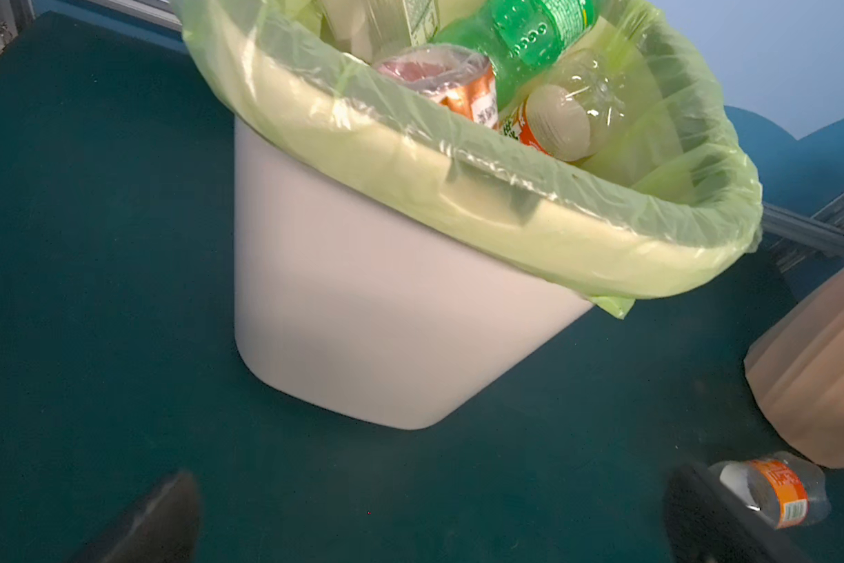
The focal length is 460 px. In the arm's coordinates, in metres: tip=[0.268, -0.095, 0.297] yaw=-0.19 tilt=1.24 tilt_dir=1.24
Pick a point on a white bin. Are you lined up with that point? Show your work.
White bin: pixel (384, 321)
Where the gripper would land if it went straight down: below the image
Offset right in the image ≈ 0.026 m
Offset up in the image ≈ 0.107 m
Image right, in the arm's axes = (cos(yaw), sin(yaw)) = (cos(-0.19), sin(-0.19)) = (0.982, -0.189)
Image up, in the arm's axes = (-sin(yaw), cos(yaw)) = (0.189, 0.982)
Move = offset right × image right + offset up × image up = 0.026 × (0.982, -0.189) + 0.107 × (0.189, 0.982) = (0.046, 0.100) m
Target = tip + move = (0.268, -0.095) + (0.046, 0.100) = (0.314, 0.005) m
Length of the move = √(0.046² + 0.100²) = 0.110 m
Lined up (within 0.02 m)? 0.110 ≥ 0.02, so no
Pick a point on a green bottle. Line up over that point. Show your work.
Green bottle: pixel (545, 4)
Where the gripper would land if it went straight down: below the image
Offset right in the image ≈ 0.076 m
Offset up in the image ≈ 0.245 m
Image right, in the arm's axes = (cos(yaw), sin(yaw)) = (cos(-0.19), sin(-0.19)) = (0.982, -0.189)
Image up, in the arm's axes = (-sin(yaw), cos(yaw)) = (0.189, 0.982)
Move = offset right × image right + offset up × image up = 0.076 × (0.982, -0.189) + 0.245 × (0.189, 0.982) = (0.121, 0.226) m
Target = tip + move = (0.268, -0.095) + (0.121, 0.226) = (0.389, 0.131) m
Length of the move = √(0.121² + 0.226²) = 0.256 m
Lined up to begin with (within 0.02 m)? 0.256 ≥ 0.02, so no
